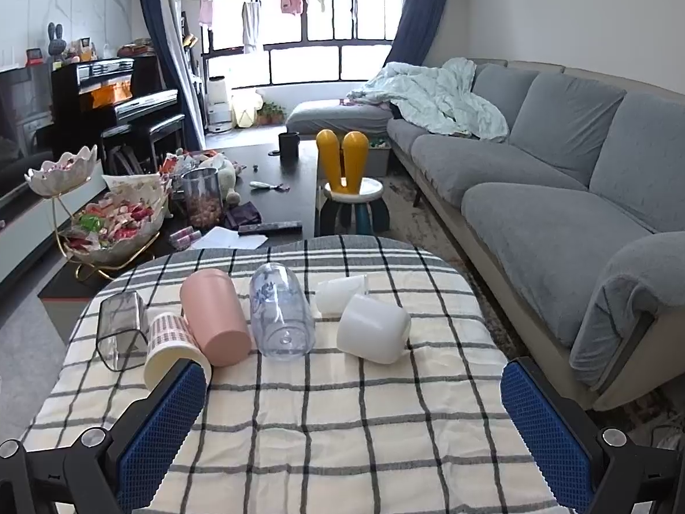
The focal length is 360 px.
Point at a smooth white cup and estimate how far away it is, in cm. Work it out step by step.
Location: (371, 327)
Opposite edges: (341, 319), (406, 340)
Apparent span = sqrt((406 - 341)**2 + (340 - 319)**2) = 68 px
Physical span ~ 7.1 cm
Depth = focal length * physical span / apparent span = 360 * 7.1 / 68 = 37.6 cm
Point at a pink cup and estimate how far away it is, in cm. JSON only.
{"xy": [211, 304], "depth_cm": 37.6}
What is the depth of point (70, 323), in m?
0.64
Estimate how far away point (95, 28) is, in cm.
190.9
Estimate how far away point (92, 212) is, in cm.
70.8
